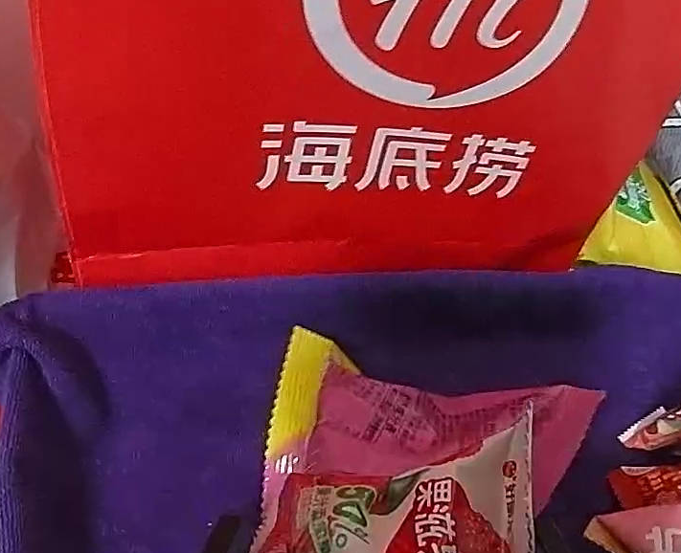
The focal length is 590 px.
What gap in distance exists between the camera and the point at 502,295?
0.804 ft

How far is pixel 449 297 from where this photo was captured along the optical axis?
0.781ft

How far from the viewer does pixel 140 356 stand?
0.206m

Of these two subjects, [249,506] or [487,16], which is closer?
[487,16]

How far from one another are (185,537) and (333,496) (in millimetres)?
94

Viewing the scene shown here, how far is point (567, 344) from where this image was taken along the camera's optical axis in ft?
0.855

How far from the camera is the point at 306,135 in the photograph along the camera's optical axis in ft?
0.592

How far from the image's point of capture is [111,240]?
0.194 meters

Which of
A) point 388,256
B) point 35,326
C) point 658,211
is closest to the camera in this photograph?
point 35,326

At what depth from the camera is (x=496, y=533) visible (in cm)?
10.1

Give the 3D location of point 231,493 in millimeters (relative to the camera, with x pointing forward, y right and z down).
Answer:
(192, -39, 74)

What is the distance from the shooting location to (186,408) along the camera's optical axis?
0.209 meters

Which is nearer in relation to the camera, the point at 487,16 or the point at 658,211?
the point at 487,16

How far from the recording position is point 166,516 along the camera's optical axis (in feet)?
0.596

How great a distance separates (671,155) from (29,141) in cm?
32.1

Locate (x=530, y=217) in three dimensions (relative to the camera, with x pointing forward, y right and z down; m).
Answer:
(0.230, 0.076, -0.025)

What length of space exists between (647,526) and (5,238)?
0.237 meters

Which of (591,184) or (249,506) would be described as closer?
(249,506)

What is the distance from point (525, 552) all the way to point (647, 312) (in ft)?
0.683

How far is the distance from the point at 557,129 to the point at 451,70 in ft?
0.170

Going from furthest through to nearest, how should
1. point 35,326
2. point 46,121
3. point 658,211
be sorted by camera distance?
point 658,211 > point 35,326 > point 46,121

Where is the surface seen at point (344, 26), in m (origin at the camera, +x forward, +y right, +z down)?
(0.153, 0.000, -0.070)

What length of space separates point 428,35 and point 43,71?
10.7 centimetres
